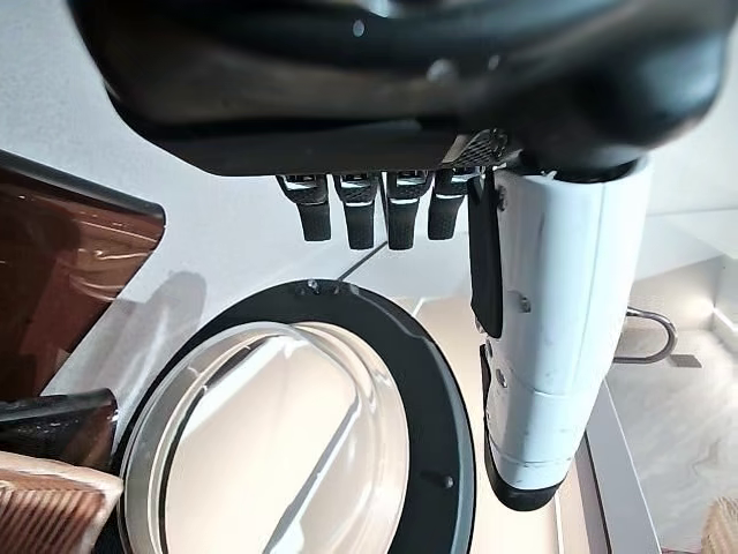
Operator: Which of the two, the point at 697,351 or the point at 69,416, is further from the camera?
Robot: The point at 697,351.
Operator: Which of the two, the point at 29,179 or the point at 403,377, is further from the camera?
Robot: The point at 403,377.
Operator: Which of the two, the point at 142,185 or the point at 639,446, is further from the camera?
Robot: The point at 639,446.
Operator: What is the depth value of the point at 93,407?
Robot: Around 33.3 cm.
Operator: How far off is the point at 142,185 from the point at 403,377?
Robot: Around 56.7 cm.
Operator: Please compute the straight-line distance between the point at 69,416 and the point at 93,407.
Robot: Around 1.8 cm.
